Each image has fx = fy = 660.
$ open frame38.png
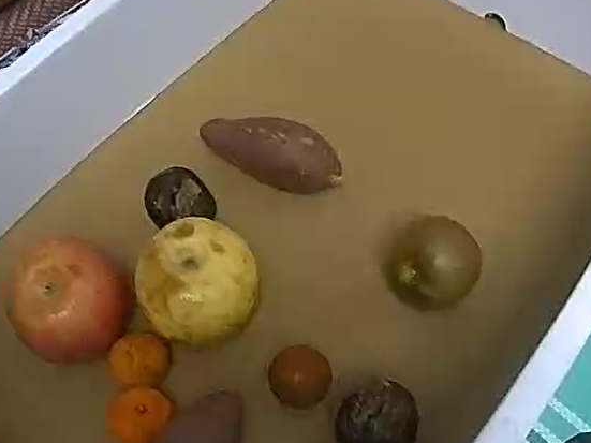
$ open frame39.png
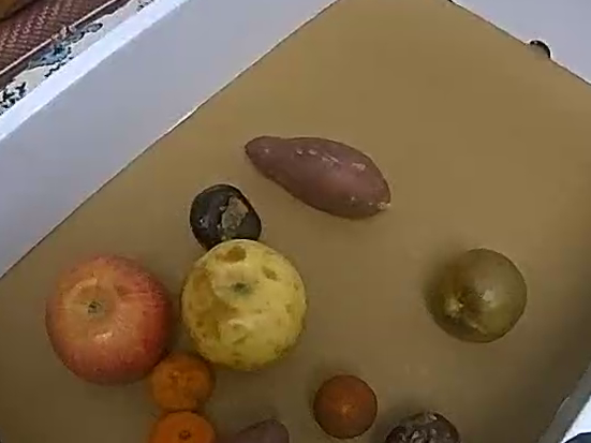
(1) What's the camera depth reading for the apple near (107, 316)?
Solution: About 0.312m from the camera.
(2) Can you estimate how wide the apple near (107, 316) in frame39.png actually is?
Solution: It's about 0.064m across.
